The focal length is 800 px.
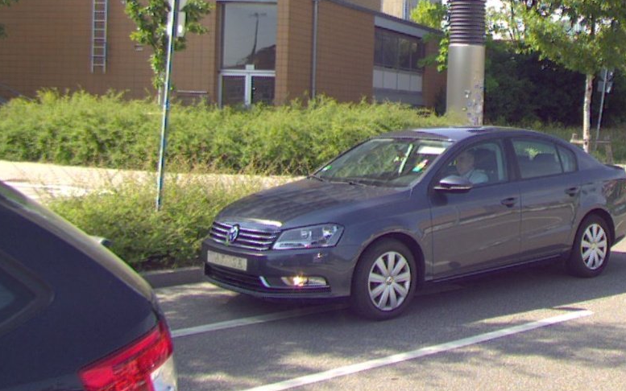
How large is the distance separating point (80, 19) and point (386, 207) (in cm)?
2325

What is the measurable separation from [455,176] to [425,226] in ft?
1.67

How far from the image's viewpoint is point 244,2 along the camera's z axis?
25470 mm

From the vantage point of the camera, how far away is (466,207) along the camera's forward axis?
661cm

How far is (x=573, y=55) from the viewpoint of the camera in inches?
482

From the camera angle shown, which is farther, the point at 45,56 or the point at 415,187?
the point at 45,56

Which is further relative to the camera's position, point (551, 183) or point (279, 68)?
point (279, 68)

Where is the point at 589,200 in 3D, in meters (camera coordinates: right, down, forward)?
(2.71, 0.05, 7.63)

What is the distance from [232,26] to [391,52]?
26.0 ft

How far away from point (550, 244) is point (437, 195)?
151 cm

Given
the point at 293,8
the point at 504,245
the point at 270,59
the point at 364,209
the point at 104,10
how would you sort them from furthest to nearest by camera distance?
1. the point at 270,59
2. the point at 104,10
3. the point at 293,8
4. the point at 504,245
5. the point at 364,209

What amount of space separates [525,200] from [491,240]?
1.92 feet

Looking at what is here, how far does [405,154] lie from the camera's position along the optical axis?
8.02 m

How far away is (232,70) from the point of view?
2584 cm

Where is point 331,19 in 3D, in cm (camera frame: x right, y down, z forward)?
(66, -578, 2707)

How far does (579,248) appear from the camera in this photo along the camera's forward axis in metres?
7.62

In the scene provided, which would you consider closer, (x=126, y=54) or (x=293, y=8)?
(x=293, y=8)

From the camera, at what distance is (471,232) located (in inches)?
261

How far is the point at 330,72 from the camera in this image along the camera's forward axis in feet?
89.7

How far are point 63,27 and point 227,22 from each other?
5.61 meters

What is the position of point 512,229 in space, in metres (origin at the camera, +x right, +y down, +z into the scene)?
(1.76, 0.29, 6.92)

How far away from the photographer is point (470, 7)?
63.5 feet

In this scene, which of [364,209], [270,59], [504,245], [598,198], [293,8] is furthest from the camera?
[270,59]
